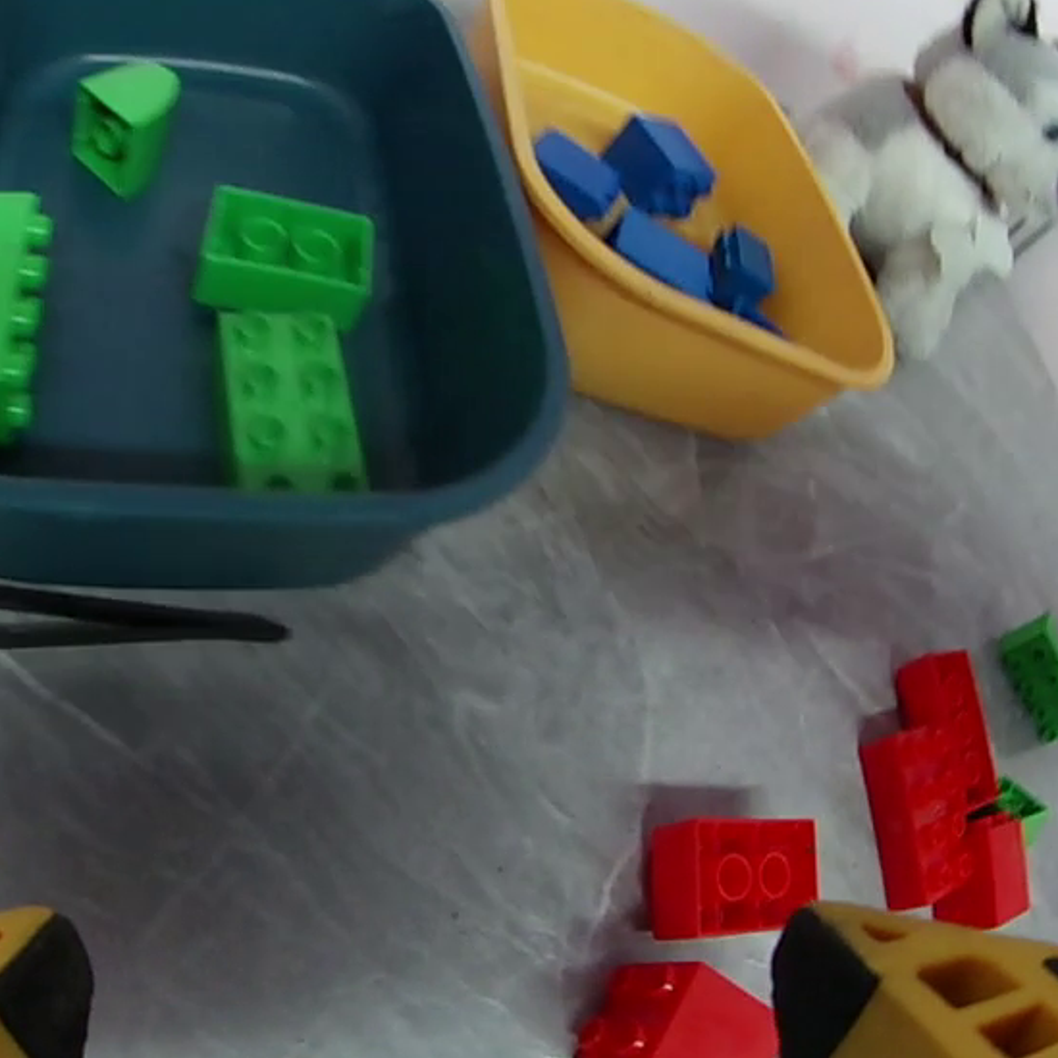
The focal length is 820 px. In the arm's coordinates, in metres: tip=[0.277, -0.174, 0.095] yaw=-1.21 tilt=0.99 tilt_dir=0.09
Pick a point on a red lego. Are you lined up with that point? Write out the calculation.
Red lego: at (687, 1039)
Where the gripper would land, going straight down: (293, 946)
Offset right in the image ≈ 0.085 m
Offset up in the image ≈ -0.026 m
Image right, in the arm's axes = (cos(yaw), sin(yaw)) = (cos(-1.21), sin(-1.21)) = (0.353, -0.936)
Image up, in the arm's axes = (-sin(yaw), cos(yaw)) = (0.936, 0.353)
Move = offset right × image right + offset up × image up = 0.085 × (0.353, -0.936) + (-0.026) × (0.936, 0.353) = (0.006, -0.089) m
Goal = tip + move = (0.277, -0.174) + (0.006, -0.089) = (0.283, -0.263) m
Length of the move = √(0.006² + (-0.089)²) = 0.089 m
Lined up (within 0.02 m)? 0.089 ≥ 0.02, so no
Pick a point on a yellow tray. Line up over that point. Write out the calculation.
Yellow tray: at (573, 54)
Where the gripper would land, going straight down: (293, 946)
Offset right in the image ≈ 0.097 m
Offset up in the image ≈ 0.390 m
Image right, in the arm's axes = (cos(yaw), sin(yaw)) = (cos(-1.21), sin(-1.21)) = (0.353, -0.936)
Image up, in the arm's axes = (-sin(yaw), cos(yaw)) = (0.936, 0.353)
Move = offset right × image right + offset up × image up = 0.097 × (0.353, -0.936) + 0.390 × (0.936, 0.353) = (0.399, 0.047) m
Goal = tip + move = (0.277, -0.174) + (0.399, 0.047) = (0.676, -0.127) m
Length of the move = √(0.399² + 0.047²) = 0.402 m
Lined up before the move (within 0.02 m)? 0.402 ≥ 0.02, so no
